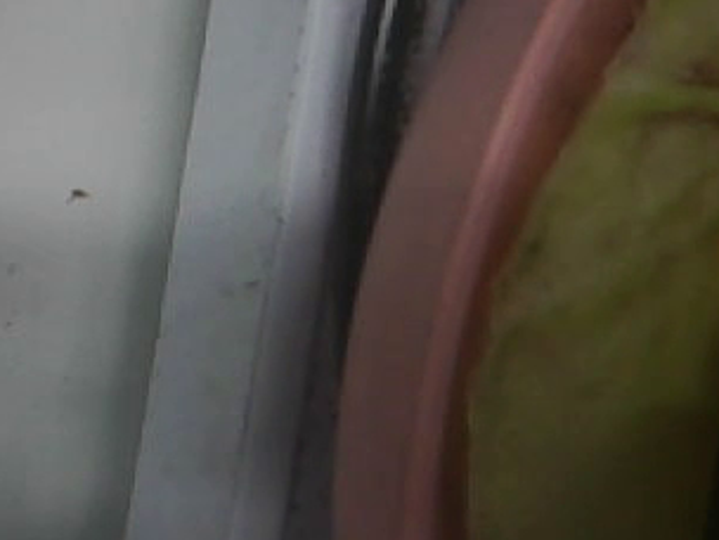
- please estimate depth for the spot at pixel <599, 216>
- The camera is 132 mm from the spot at pixel <599, 216>.
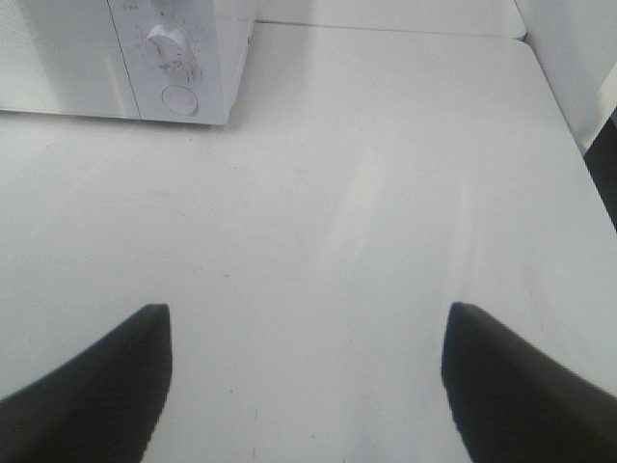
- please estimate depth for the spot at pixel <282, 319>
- The camera is 394 mm from the spot at pixel <282, 319>.
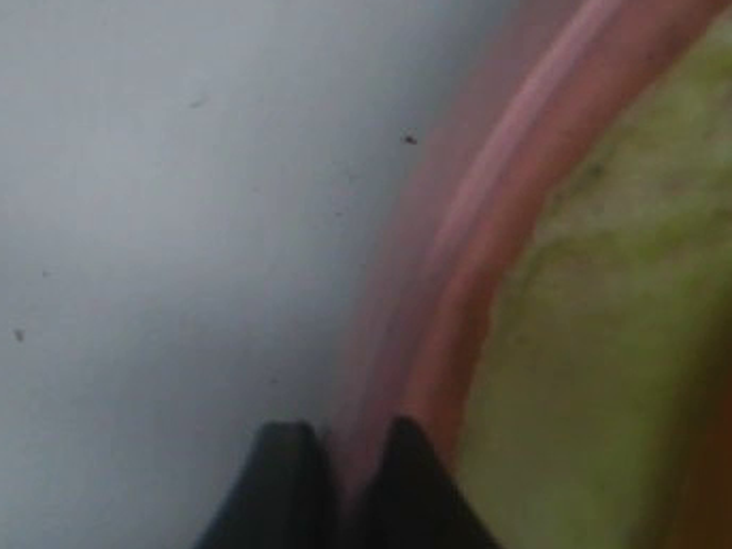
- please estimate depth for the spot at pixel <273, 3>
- The camera is 205 mm from the spot at pixel <273, 3>.
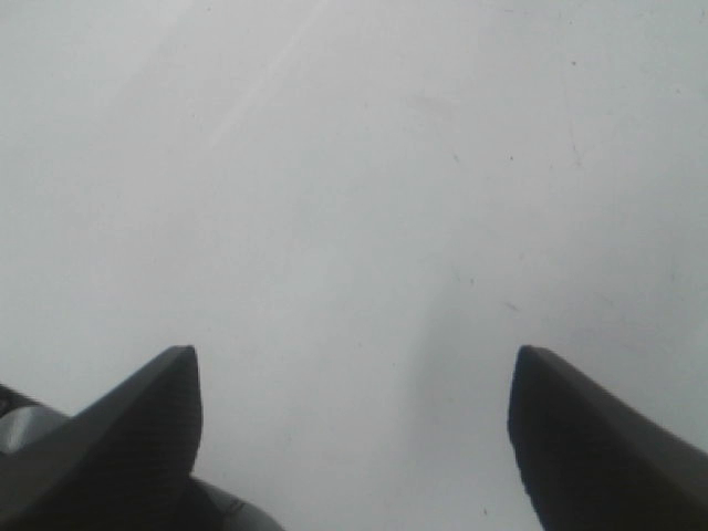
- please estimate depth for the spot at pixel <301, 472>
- The camera is 275 mm from the spot at pixel <301, 472>.
